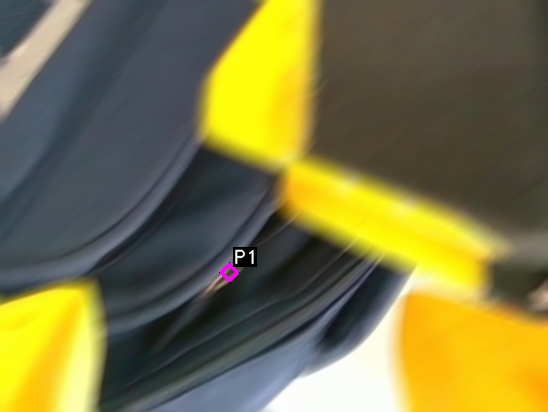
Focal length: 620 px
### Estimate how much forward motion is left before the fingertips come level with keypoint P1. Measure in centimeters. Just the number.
8.3

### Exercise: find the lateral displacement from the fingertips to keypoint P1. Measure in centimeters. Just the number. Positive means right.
-0.7

